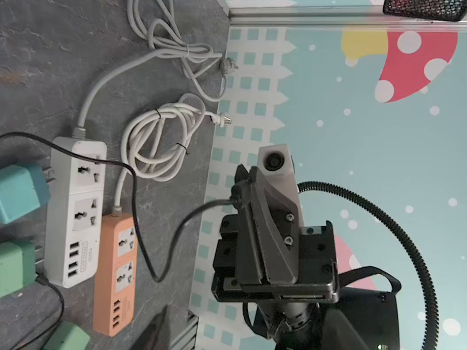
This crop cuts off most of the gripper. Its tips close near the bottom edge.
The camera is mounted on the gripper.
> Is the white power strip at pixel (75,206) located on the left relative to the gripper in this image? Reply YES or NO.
YES.
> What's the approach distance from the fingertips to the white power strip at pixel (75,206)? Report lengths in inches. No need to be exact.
Looks like 8 inches.
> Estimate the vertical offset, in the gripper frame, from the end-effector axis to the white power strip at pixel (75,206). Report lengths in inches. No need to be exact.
Move the gripper 4 inches down.
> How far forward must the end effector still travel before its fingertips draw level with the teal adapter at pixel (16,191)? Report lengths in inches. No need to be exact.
7 inches or so.
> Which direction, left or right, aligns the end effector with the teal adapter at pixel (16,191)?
Left, judging by the image.
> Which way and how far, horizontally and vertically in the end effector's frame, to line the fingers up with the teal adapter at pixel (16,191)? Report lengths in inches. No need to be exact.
The gripper should go 8 inches left and 2 inches down.
